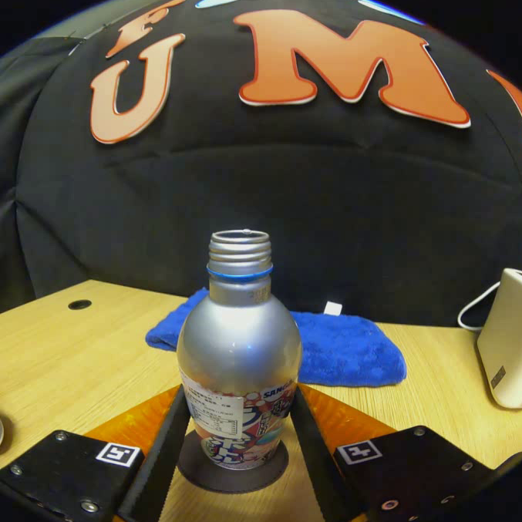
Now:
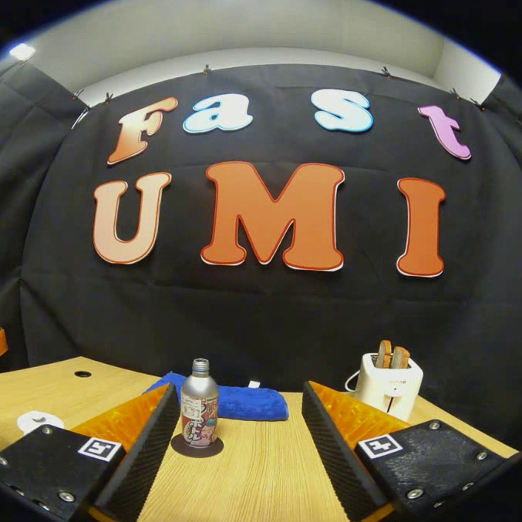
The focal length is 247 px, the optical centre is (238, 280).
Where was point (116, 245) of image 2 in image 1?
[115, 120]
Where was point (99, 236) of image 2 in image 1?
[97, 120]
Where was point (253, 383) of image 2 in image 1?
[332, 306]
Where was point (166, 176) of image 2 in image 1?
[178, 37]
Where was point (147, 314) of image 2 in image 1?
[162, 201]
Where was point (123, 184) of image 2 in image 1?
[124, 63]
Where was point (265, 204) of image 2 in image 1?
[332, 41]
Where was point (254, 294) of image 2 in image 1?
[339, 146]
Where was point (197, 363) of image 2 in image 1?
[229, 239]
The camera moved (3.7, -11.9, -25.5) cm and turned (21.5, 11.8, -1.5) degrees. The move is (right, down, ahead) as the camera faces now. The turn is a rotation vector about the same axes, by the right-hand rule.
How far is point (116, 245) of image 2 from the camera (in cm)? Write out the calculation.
Match in image 1: (115, 120)
Lens distortion: too large to triangulate
Depth ≈ 68.4 cm
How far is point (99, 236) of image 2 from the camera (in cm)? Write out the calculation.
Match in image 1: (97, 120)
Lens distortion: too large to triangulate
Depth ≈ 70.2 cm
